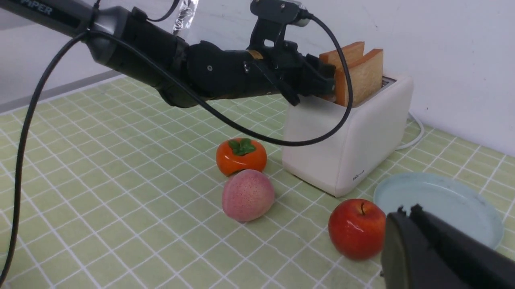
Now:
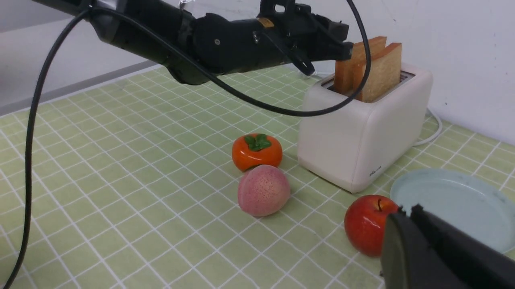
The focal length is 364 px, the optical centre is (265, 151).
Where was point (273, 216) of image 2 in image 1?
[257, 221]
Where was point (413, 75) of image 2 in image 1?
[395, 81]
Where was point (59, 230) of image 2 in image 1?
[38, 238]
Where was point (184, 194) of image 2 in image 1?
[167, 200]
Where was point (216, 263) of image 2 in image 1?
[200, 269]
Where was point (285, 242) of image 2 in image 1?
[269, 247]
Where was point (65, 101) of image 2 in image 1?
[45, 105]
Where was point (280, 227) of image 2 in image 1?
[265, 232]
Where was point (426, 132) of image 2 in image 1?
[408, 136]
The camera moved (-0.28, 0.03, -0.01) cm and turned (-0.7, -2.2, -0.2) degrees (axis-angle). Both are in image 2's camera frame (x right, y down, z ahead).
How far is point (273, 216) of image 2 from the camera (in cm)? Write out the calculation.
Match in image 1: (257, 221)
Lens distortion: small
Without the rotation = (257, 221) rotated by (0.7, 2.2, 0.2) degrees = (271, 216)
Parallax in x = 271 - 273 = -2 px, too small to triangulate
Depth: about 55.5 cm
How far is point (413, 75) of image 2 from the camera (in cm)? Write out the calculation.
Match in image 1: (395, 81)
Lens distortion: small
Without the rotation = (395, 81) rotated by (0.7, 2.2, 0.2) degrees = (412, 76)
Parallax in x = 412 - 413 = -1 px, too small to triangulate
Depth: about 58.7 cm
